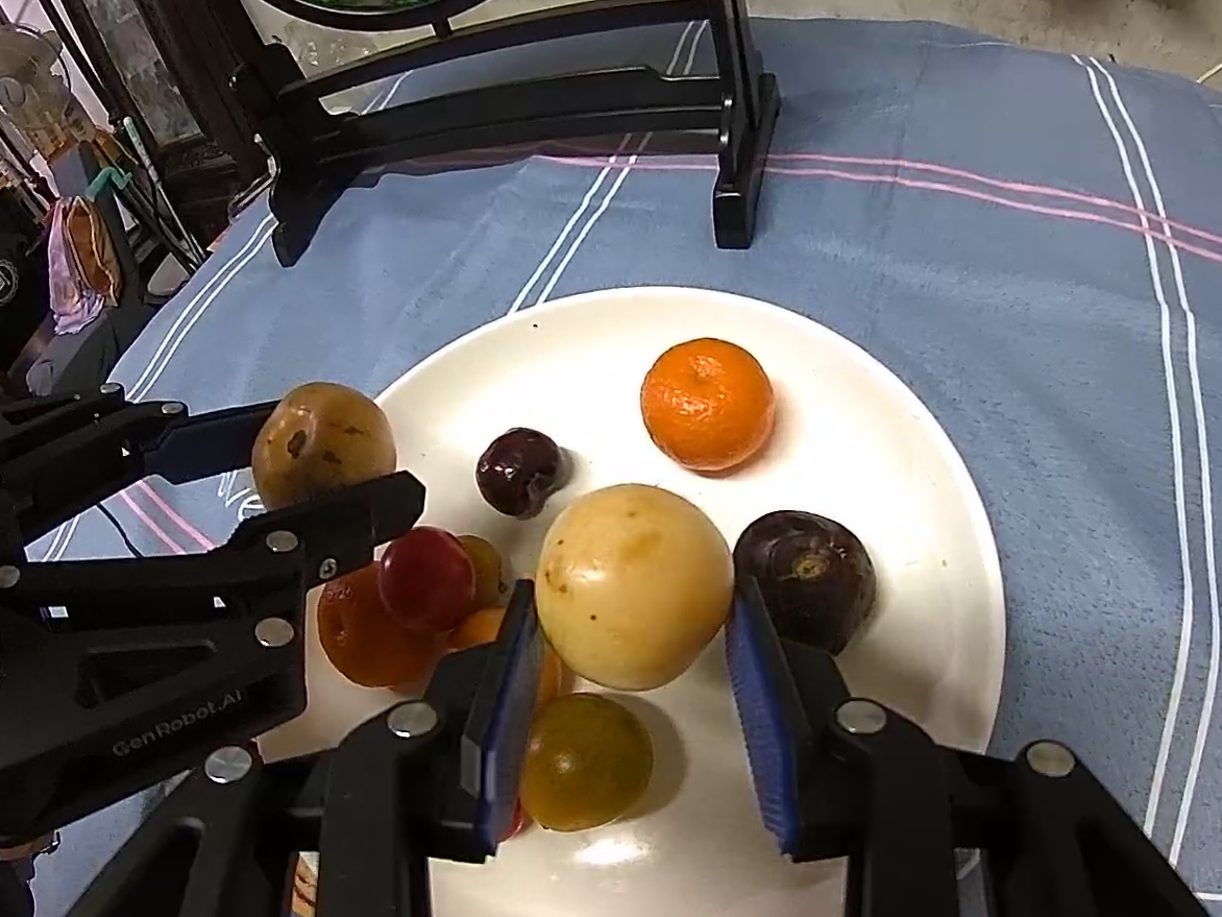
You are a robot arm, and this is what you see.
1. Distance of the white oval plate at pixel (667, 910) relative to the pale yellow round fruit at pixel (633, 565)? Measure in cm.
about 12.5 cm
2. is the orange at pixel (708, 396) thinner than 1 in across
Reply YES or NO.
NO
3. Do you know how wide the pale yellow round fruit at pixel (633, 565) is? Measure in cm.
about 3.4 cm
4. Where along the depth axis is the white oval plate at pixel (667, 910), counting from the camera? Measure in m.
about 0.148 m
